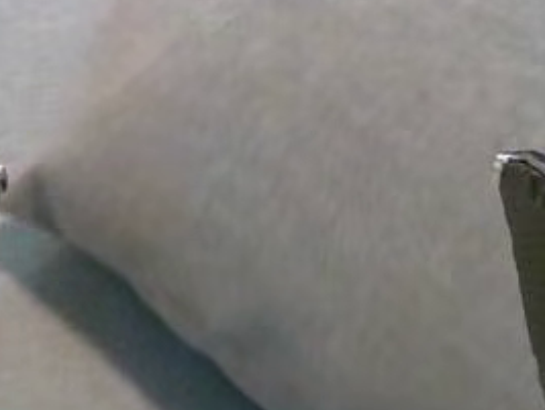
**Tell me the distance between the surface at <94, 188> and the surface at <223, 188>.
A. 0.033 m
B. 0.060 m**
B.

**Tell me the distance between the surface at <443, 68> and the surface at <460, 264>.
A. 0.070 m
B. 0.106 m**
A.

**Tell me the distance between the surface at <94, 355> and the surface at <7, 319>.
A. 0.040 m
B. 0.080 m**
A.

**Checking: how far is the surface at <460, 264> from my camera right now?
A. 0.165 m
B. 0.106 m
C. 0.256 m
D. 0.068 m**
C.

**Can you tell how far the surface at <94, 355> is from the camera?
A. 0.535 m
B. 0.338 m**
B.

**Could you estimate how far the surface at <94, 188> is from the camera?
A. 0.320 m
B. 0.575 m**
A.

